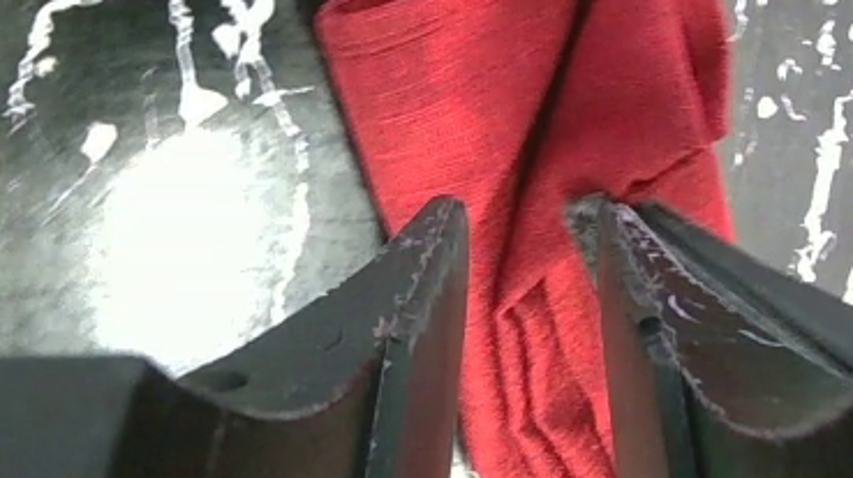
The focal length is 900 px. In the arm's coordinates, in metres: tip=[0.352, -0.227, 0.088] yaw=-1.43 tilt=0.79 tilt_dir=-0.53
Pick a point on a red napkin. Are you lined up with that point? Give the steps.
Red napkin: at (542, 68)
Spot straight below the gripper: (393, 129)
Offset right in the image ≈ 0.035 m
Offset up in the image ≈ 0.011 m
Image right, in the arm's axes = (cos(yaw), sin(yaw)) = (cos(-1.43), sin(-1.43)) = (0.140, -0.990)
Image up, in the arm's axes = (-sin(yaw), cos(yaw)) = (0.990, 0.140)
Move = offset right × image right + offset up × image up = 0.035 × (0.140, -0.990) + 0.011 × (0.990, 0.140) = (0.016, -0.033) m
Goal = tip + move = (0.352, -0.227) + (0.016, -0.033) = (0.368, -0.260) m
Length of the move = √(0.016² + (-0.033)²) = 0.037 m
Lined up (within 0.02 m)? 0.037 ≥ 0.02, so no
